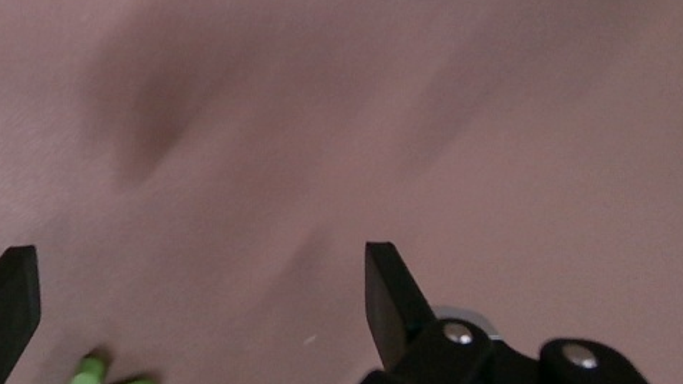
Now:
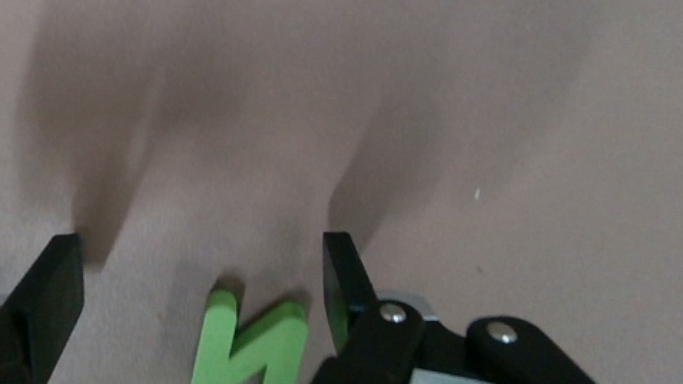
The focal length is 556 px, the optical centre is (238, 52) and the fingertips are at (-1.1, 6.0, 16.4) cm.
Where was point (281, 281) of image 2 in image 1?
[142, 362]
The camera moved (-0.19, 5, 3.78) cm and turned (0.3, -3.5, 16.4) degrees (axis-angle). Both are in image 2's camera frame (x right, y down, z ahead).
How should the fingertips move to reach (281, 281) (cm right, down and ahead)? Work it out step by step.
Same point in image 1: (142, 362)
Lens distortion: small
With the camera's turn undone = (142, 362) rotated by (-0.3, 3.5, -16.4) degrees = (267, 374)
Disparity in y = 374 − 281 = 93 px
Pixels from centre = 374 − 52 = 322 px
Depth = (focal length × move down − pixels from centre × move ahead) / disparity = (556 × 5 − 322 × 3.78) / 93 = (2780 − 1217.16) / 93 = 1562.84 / 93 = 16.8 cm
Right of the camera = (x − centre x) × depth / focal length = (281 − 238) × 16.8 / 556 = 1.3 cm
Down from the camera = (y − centre y) × depth / focal length = (281 − 52) × 16.8 / 556 = 6.9 cm
From the fingertips = (right, down, depth) − fingertips = (1.3, 6.9, 16.8) − (-1.1, 6.0, 16.4) = (2.4, 0.9, 0.4) cm
If I closed now, would that point be between the fingertips? maybe
